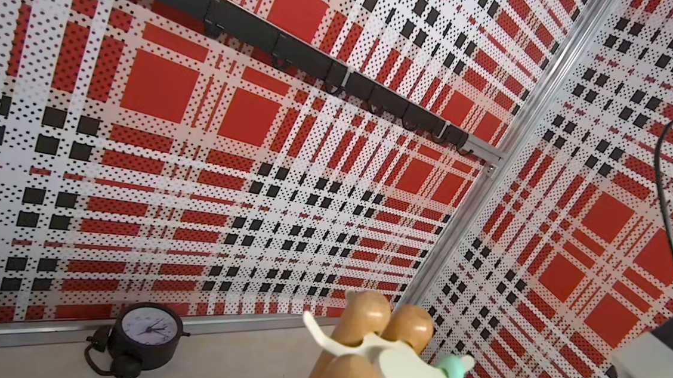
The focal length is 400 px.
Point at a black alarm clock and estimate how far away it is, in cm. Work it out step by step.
Location: (142, 338)
Endpoints: (117, 318), (154, 368)
Size in pixels = √((154 − 117)² + (368 − 318)²) = 62 px
Physical size ≈ 8.1 cm
Distance from the camera = focal length × physical size ÷ size in pixels = 400 × 8.1 ÷ 62 = 52.3 cm
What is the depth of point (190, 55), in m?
0.47
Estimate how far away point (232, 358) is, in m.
0.66
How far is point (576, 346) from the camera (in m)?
0.78
